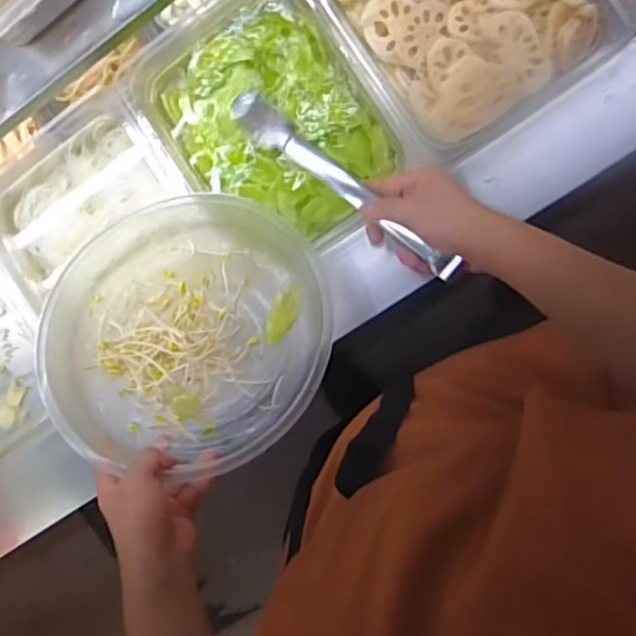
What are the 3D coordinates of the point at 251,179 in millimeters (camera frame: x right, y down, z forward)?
(-88, -182, 861)

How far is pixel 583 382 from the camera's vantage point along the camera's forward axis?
0.552m

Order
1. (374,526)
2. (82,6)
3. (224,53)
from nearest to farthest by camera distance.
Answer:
1. (374,526)
2. (82,6)
3. (224,53)

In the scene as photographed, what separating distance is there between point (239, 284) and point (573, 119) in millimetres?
434

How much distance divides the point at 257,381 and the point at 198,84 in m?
0.408

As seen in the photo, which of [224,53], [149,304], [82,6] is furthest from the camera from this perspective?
[224,53]

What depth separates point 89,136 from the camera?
2.851ft

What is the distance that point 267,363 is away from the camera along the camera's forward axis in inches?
27.64

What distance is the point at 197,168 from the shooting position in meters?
0.844

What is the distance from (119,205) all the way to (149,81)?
16.4 centimetres

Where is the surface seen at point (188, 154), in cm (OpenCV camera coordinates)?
(-16.7, -21.1, 84.5)

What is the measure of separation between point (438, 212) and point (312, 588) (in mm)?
337

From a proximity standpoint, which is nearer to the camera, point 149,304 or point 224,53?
point 149,304

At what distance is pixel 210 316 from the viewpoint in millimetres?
710

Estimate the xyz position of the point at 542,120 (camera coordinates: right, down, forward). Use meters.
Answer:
(0.267, -0.235, 0.779)

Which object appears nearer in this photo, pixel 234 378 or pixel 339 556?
pixel 339 556

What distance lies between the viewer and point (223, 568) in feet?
5.188

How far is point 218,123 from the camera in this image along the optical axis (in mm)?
835

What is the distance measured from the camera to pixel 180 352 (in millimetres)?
683

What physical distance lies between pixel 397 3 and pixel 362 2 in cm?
4.1

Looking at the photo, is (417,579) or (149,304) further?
(149,304)

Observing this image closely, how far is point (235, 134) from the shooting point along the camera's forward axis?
83.4 centimetres

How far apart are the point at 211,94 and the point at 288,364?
382mm
